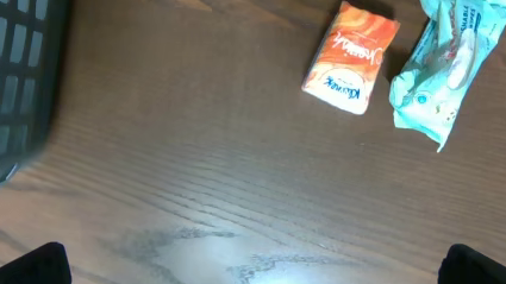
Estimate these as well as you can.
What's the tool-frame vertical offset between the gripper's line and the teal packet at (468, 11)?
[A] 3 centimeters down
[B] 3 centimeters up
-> B
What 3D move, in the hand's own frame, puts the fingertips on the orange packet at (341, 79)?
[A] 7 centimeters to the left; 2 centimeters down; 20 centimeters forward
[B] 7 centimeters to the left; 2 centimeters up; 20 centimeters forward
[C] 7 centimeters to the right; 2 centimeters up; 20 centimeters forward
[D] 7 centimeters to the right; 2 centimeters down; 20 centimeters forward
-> D
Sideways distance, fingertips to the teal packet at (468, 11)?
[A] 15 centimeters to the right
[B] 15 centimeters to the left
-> A
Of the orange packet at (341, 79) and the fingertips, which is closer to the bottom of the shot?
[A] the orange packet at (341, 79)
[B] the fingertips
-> B
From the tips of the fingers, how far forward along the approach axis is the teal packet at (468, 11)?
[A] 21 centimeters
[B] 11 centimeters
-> A
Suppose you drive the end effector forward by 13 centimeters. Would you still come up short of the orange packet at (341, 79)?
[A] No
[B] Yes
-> B
